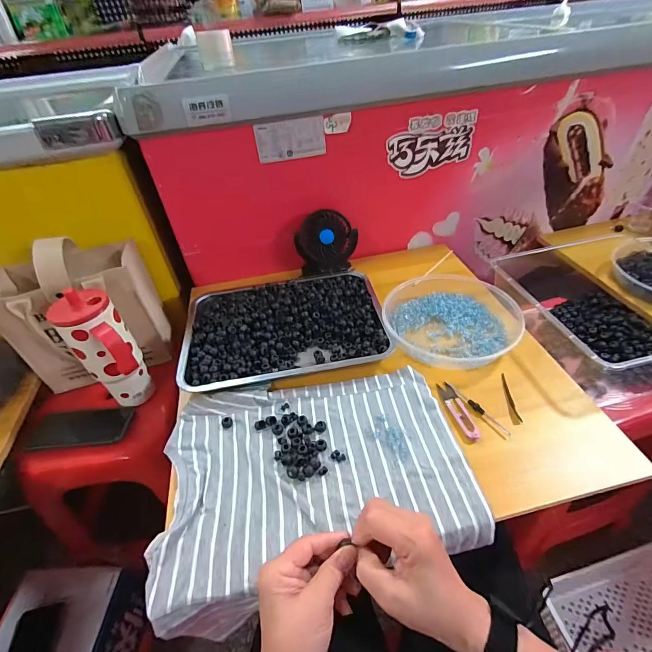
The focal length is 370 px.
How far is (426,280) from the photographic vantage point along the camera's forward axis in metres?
0.764

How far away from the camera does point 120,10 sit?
68.80 inches

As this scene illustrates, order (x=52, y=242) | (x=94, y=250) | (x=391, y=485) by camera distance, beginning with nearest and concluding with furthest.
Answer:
(x=391, y=485)
(x=52, y=242)
(x=94, y=250)

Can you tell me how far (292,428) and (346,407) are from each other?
8.4 cm

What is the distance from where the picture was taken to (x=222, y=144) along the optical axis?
0.654 meters

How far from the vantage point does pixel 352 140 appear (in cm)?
69.6

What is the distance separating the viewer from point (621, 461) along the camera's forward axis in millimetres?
451

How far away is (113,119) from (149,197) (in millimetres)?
150

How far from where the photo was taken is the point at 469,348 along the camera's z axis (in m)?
0.604

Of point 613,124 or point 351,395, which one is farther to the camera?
point 613,124

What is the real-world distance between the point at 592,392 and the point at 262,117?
746mm

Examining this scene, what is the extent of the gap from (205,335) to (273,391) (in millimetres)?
165

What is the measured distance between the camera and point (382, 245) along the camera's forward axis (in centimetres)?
84.6

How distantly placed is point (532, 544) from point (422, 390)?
48.8 centimetres

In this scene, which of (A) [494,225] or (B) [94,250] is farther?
(A) [494,225]

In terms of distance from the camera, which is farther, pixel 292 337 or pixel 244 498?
pixel 292 337

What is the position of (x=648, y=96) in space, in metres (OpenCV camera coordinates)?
(0.681, -0.483, 0.772)

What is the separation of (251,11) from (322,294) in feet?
6.018

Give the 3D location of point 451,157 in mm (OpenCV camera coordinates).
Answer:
(259, -348, 761)

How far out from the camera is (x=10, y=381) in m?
0.682

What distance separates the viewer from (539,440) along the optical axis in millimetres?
481

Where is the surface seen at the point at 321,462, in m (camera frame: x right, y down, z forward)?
(-0.006, 0.178, 0.480)

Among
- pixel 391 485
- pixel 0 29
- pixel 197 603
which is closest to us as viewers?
pixel 197 603
